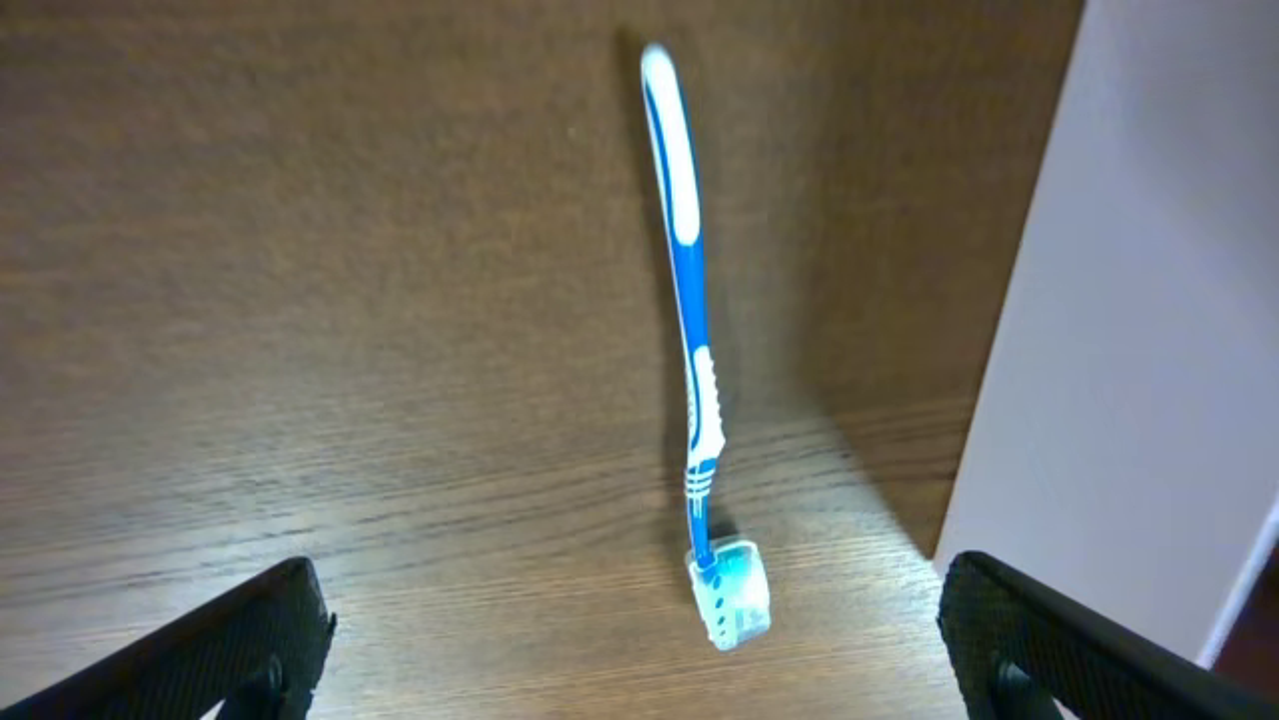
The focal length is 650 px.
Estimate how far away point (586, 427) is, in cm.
20.8
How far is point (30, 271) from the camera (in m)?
0.178
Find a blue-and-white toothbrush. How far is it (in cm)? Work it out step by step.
Pixel: (726, 567)
Endpoints: (641, 69), (739, 643)
Span in pixels = √((739 - 641)² + (643 - 69)²) = 582 px
Actual span ≈ 18.3 cm
Depth = focal length × actual span / span in pixels = 650 × 18.3 / 582 = 20.4 cm
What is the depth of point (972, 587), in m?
0.088
